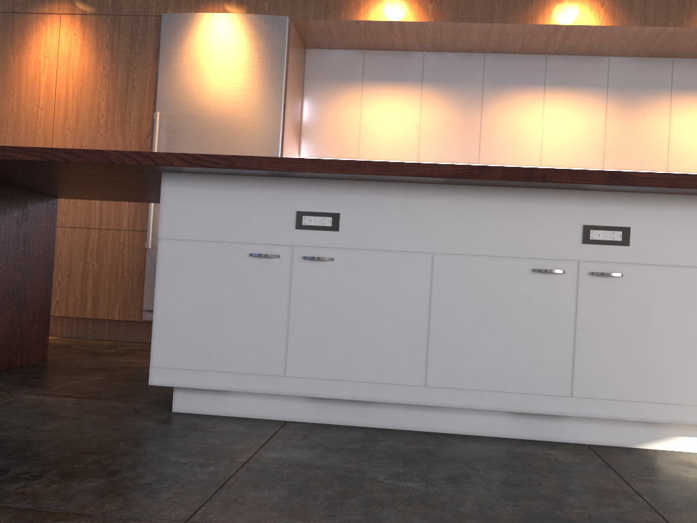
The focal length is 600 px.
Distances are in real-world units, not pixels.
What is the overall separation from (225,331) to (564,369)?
124cm

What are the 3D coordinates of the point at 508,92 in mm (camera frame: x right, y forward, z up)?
(1074, 4812, 1456)

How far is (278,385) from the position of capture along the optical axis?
7.30 feet

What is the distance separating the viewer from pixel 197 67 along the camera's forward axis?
439 cm

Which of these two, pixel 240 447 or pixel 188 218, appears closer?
pixel 240 447

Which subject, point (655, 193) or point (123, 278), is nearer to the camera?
point (655, 193)

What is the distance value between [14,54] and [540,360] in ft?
15.0

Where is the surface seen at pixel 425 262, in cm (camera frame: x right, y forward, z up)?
(18, 219, 4)

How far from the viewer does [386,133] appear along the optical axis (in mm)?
4886

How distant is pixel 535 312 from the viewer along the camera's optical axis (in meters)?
2.15

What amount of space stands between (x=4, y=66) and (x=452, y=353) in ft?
14.2

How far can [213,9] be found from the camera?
4.46 m

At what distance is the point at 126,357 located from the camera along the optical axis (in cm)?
369

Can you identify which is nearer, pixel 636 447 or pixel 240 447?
pixel 240 447

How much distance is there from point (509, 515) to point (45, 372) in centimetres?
250

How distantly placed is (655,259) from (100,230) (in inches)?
152

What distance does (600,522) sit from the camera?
1.43 m

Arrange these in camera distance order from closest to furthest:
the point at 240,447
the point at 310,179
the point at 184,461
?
the point at 184,461
the point at 240,447
the point at 310,179

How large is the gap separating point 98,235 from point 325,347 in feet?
9.87

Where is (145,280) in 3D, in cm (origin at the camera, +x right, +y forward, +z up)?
(-168, 442, -4)

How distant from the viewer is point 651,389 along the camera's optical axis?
6.93ft

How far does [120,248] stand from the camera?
4478mm

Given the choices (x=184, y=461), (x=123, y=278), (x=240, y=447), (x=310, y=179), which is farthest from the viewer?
(x=123, y=278)
